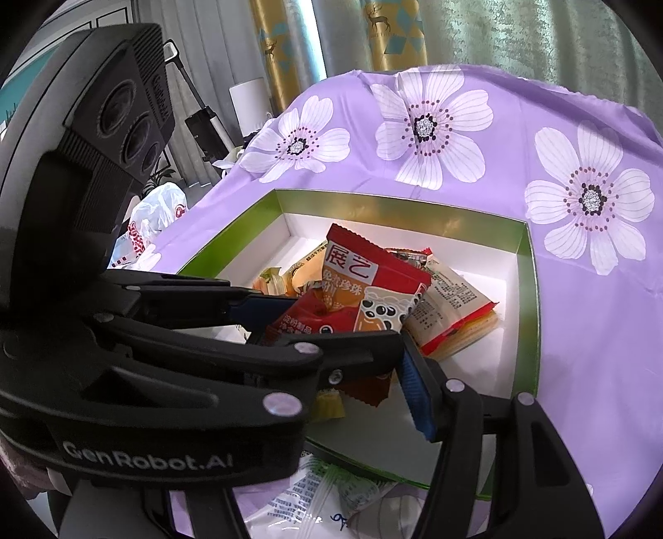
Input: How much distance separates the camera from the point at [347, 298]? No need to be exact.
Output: Somewhere near 0.12 meters.
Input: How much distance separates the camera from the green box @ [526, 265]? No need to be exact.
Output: Somewhere near 0.15 meters.
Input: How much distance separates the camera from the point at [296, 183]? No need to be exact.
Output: Somewhere near 0.40 meters.
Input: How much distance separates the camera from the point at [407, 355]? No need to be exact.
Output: Somewhere near 0.09 meters.
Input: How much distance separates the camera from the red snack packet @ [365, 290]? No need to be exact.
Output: Somewhere near 0.12 meters.
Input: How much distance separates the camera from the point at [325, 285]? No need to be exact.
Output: Somewhere near 0.12 meters.
